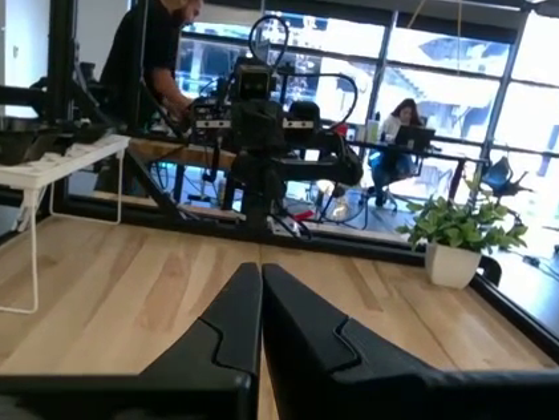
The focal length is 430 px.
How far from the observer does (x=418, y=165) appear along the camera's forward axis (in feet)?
15.220

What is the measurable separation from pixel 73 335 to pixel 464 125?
485.4cm

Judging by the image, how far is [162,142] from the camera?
1.757 metres

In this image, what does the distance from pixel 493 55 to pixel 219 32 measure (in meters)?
2.747

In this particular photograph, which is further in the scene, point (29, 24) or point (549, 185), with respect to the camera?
point (549, 185)

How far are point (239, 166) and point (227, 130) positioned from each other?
0.513 ft

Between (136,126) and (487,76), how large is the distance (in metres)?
3.967

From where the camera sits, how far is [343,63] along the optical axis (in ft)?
14.827

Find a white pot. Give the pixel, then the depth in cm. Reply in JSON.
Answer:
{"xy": [453, 265], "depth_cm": 70.9}

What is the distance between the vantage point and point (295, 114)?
616 millimetres

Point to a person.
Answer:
(150,56)

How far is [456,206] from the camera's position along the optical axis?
2.311ft

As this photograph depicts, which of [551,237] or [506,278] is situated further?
[551,237]

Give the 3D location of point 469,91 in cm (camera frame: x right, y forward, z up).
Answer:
(190.2, 461.6, 120.4)

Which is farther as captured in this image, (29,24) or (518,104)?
(518,104)

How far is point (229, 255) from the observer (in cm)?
69.1

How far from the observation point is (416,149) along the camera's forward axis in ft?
14.394

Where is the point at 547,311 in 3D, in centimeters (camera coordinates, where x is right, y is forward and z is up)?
(175.5, 305.4, -67.2)

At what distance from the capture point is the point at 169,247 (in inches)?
26.62
